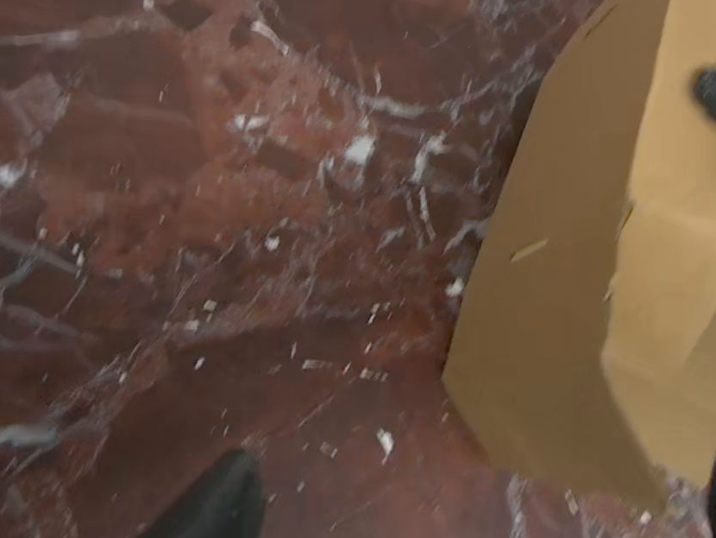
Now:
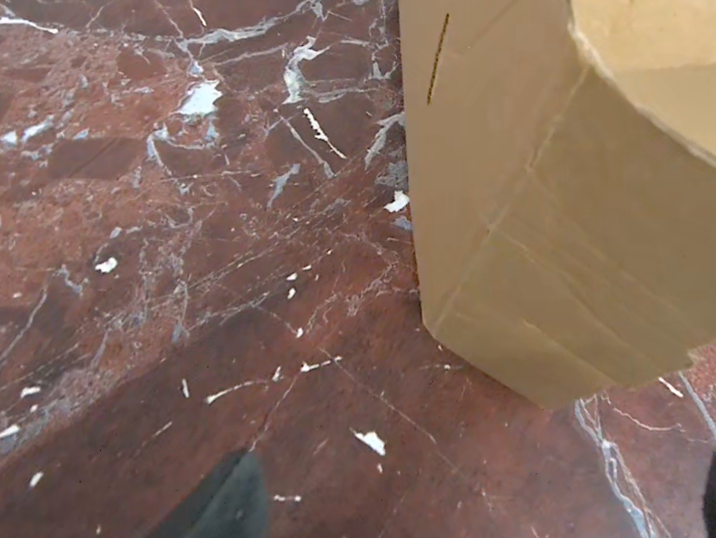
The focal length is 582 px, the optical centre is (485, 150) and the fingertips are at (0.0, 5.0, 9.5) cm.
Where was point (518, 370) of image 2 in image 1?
[489, 438]
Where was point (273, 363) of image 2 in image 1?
[346, 360]
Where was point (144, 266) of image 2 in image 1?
[293, 255]
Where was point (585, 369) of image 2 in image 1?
[528, 459]
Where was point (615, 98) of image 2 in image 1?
[605, 385]
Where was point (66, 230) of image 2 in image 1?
[256, 206]
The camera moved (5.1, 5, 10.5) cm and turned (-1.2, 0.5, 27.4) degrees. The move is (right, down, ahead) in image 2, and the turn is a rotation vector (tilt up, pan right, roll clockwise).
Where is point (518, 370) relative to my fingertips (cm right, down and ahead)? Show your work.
Match in image 1: (489, 438)
Lens distortion: small, but non-square pixels can throw off triangulation
Estimated depth ~ 18.7 cm
Right of the camera ~ 1.1 cm
Down from the camera ~ 6.6 cm
From the fingertips = (right, down, depth) - fingertips = (1.1, 6.6, 18.7) - (0.0, 5.0, 9.5) = (1.1, 1.6, 9.2) cm
Is that point where the fingertips would close? no
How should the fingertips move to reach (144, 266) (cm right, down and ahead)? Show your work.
Match in image 1: (293, 255)
Lens distortion: small
Without the rotation = (293, 255) rotated by (1.2, -0.5, -27.4) degrees = (355, 321)
Shift in x = 355 - 144 = 211 px
Pixels from centre = 355 - 485 = -130 px
Depth = (focal length * move right - pixels from centre * move ahead) / shift = (582 * 5.1 - (-130) * 10.5) / 211 = (2968.2 - (-1365)) / 211 = 4333.2 / 211 = 20.5 cm
Right of the camera ~ -12.0 cm
Down from the camera ~ 3.8 cm
From the fingertips = (right, down, depth) - fingertips = (-12.0, 3.8, 20.5) - (0.0, 5.0, 9.5) = (-12.0, -1.2, 11.0) cm
Is that point where the fingertips would close? no
